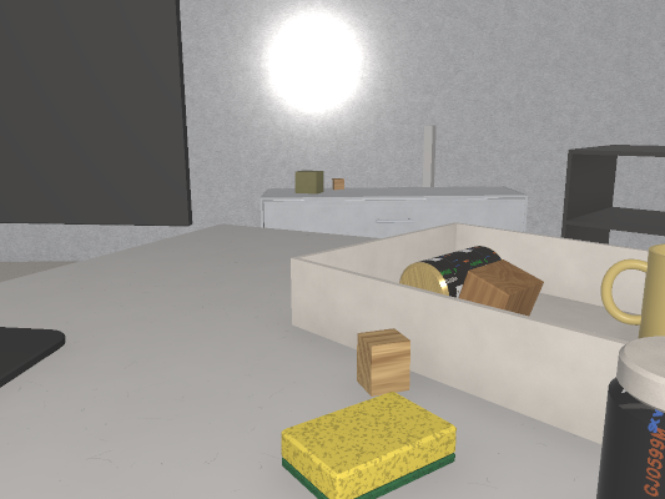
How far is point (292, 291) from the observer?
62.4 cm

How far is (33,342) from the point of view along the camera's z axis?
0.56m

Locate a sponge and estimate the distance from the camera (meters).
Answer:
(367, 450), 0.347 meters

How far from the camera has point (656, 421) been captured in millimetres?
246

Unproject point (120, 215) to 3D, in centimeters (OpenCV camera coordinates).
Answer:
(-17.0, -2.7, 46.2)

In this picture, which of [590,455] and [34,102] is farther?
[34,102]

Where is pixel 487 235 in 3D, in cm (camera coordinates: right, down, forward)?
(20.5, -1.9, 77.9)

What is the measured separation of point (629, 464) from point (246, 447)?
23.8 cm

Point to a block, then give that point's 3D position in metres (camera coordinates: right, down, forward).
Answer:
(383,362), at (0.041, 0.091, 0.468)

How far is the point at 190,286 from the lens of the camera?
782mm

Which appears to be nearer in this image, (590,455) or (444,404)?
(590,455)

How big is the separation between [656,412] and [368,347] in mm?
244

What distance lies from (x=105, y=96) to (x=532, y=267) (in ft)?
1.76

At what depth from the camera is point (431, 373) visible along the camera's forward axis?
503mm

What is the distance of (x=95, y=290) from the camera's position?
76.6 centimetres

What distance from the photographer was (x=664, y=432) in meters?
0.24

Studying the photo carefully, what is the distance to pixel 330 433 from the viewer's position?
366mm

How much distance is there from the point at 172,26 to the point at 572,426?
0.41m
